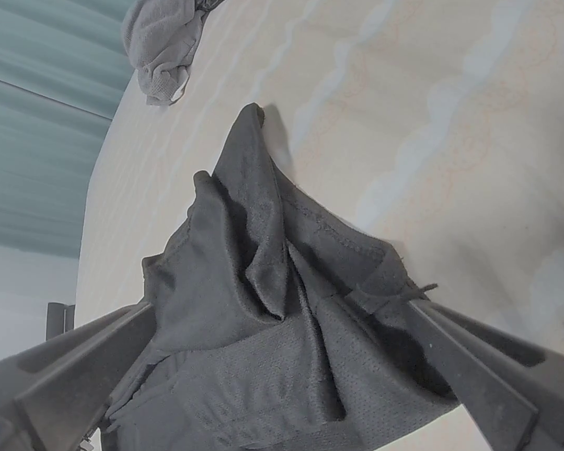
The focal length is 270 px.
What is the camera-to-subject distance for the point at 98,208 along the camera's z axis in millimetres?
812

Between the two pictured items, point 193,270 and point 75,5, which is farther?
point 75,5

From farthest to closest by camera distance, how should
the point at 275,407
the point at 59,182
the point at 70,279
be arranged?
the point at 70,279 → the point at 59,182 → the point at 275,407

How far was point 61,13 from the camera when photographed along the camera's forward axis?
0.857 m

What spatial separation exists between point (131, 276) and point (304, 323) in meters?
0.344

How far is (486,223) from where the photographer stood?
0.087 meters

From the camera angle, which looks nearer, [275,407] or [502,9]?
[502,9]

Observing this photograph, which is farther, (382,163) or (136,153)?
(136,153)

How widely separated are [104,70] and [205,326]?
167.7 centimetres

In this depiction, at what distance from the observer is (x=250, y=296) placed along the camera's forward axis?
137 mm

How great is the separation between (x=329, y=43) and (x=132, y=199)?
0.434m

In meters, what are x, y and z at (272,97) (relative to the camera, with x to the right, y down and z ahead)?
(-0.007, -0.097, 0.193)

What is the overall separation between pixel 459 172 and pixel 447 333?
0.062m

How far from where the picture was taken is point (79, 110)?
4.249ft

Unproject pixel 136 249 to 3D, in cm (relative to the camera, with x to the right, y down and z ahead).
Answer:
(-21.9, 4.1, 38.3)

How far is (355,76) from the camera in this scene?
0.139 m

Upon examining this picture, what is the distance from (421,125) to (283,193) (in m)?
0.086

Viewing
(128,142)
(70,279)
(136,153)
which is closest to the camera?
(136,153)

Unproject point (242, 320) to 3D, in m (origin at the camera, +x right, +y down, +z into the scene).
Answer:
(-0.020, 0.049, 0.138)

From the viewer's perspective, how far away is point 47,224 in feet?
5.911

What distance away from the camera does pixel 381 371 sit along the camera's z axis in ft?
0.310

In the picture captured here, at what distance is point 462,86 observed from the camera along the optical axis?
3.75 inches

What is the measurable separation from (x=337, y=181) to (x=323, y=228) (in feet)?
0.084
